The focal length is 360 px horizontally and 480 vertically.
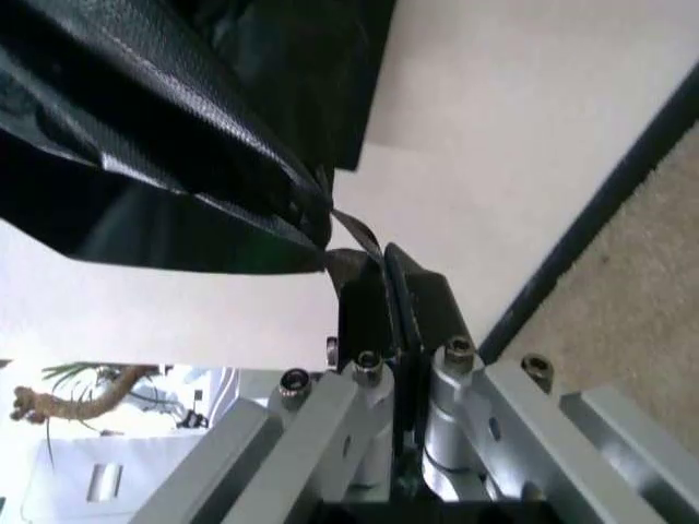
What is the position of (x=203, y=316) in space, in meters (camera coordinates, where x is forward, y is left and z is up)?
(0.532, 0.215, -0.060)

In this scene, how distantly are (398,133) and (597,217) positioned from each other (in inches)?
13.21

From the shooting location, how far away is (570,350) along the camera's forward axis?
0.56m

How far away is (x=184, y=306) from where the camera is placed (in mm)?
512

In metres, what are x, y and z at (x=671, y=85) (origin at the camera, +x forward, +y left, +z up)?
(0.399, -0.369, 0.151)

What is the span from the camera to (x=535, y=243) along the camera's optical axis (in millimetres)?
533

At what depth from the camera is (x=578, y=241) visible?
0.54 m

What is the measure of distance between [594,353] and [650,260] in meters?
0.13

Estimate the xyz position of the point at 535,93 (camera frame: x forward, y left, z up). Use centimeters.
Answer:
(38.2, -20.6, 13.8)

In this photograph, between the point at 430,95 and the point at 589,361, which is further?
the point at 589,361

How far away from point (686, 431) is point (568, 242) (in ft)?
0.73

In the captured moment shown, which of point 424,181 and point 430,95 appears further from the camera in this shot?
point 424,181

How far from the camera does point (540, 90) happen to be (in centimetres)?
38.0

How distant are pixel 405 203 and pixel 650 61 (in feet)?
0.93

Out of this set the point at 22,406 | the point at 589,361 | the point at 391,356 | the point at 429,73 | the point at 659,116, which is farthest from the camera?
the point at 22,406

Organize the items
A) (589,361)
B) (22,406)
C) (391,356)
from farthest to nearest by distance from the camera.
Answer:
(22,406)
(589,361)
(391,356)

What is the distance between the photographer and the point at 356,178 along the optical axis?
0.42 meters

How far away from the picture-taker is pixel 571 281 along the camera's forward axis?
0.57 meters

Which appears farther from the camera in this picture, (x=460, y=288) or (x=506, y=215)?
(x=460, y=288)

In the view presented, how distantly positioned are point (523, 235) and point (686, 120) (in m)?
0.20

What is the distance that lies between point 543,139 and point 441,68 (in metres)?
0.16

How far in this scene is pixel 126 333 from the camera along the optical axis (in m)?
0.53

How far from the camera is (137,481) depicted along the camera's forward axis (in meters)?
1.00
